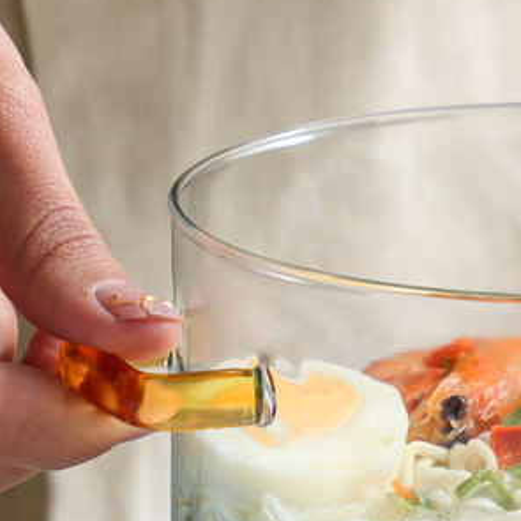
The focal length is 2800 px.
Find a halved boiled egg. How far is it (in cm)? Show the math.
Position in the image: (311, 442)
Endpoints: (202, 479), (405, 412)
Span in pixels = √((405 − 202)² + (479 − 412)²) = 214 px
Physical span ≈ 4.5 cm
Depth = focal length × physical span / span in pixels = 2800 × 4.5 / 214 = 58.9 cm
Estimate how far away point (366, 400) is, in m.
0.589
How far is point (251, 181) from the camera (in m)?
0.678
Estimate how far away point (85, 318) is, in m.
0.596
